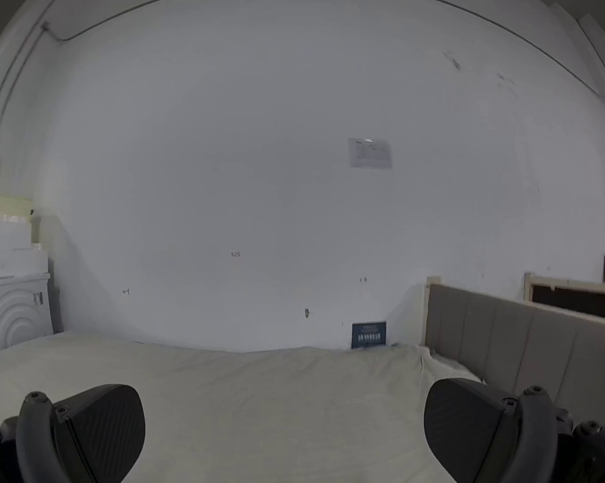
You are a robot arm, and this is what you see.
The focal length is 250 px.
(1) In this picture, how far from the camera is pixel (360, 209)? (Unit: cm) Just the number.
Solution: 120.2
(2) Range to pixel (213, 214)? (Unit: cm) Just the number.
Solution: 117.8
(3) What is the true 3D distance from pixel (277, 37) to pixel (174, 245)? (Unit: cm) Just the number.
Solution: 138.8
